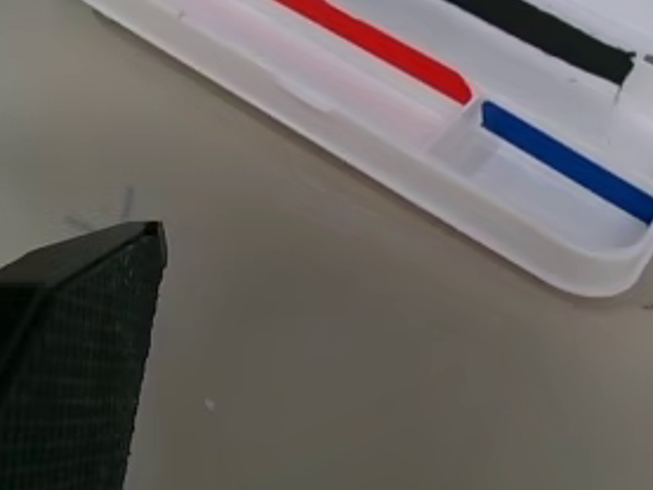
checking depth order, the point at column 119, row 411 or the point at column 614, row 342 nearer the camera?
The point at column 119, row 411
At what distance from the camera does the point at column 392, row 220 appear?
25.6 cm
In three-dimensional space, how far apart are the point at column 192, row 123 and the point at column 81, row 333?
20.0 cm
